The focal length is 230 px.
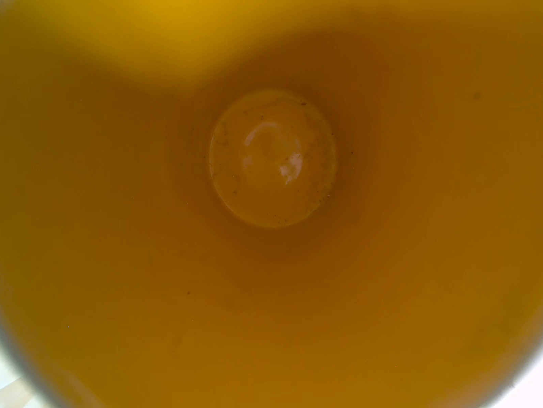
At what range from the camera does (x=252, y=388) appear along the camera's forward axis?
0.195 ft

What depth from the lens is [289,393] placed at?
0.059 metres

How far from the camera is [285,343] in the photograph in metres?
0.068

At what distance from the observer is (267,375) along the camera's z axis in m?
0.060

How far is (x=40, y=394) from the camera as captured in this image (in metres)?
0.042

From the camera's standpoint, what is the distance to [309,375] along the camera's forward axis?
2.37 inches
